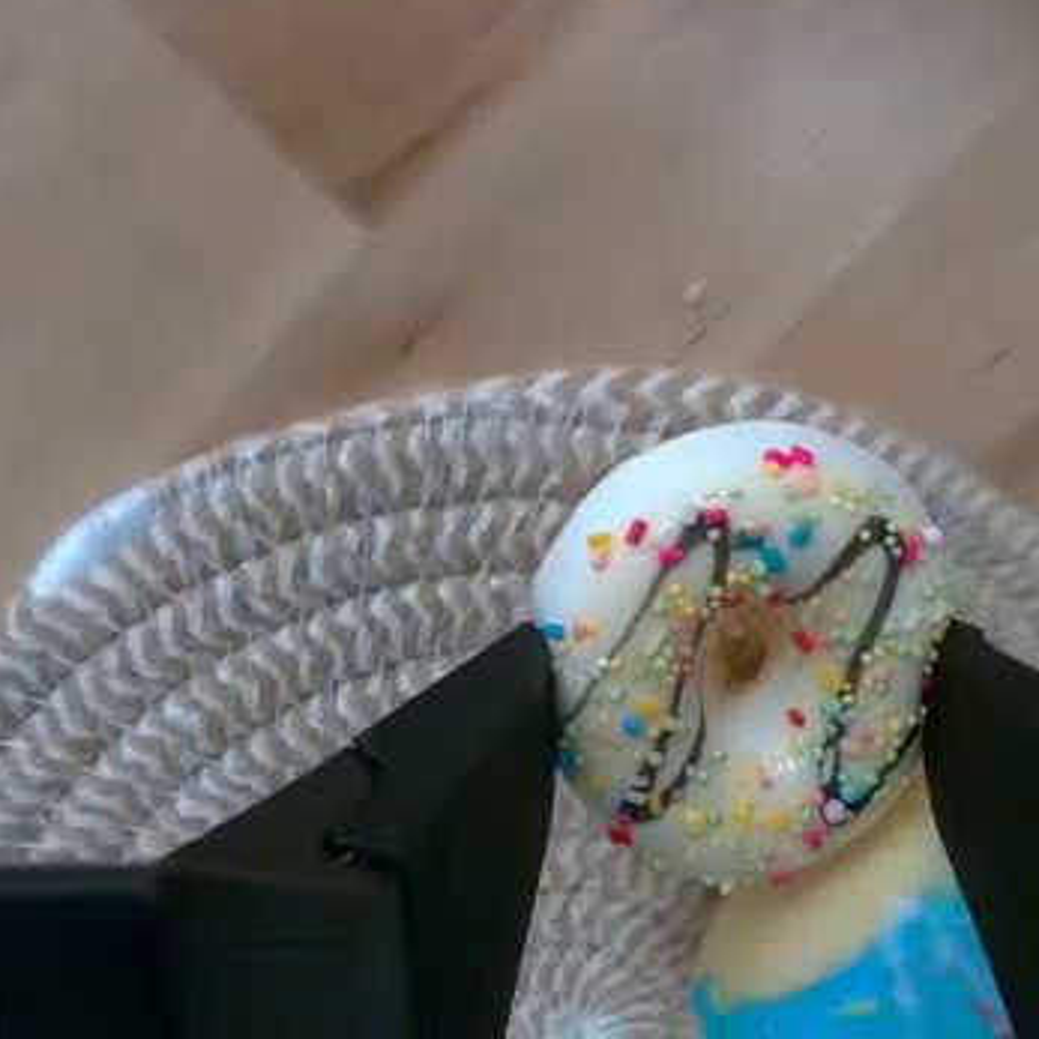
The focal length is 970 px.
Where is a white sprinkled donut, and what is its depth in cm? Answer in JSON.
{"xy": [741, 591], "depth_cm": 9.3}
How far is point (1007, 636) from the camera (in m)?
0.138
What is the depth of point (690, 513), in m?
0.093
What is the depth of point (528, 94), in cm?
11.2
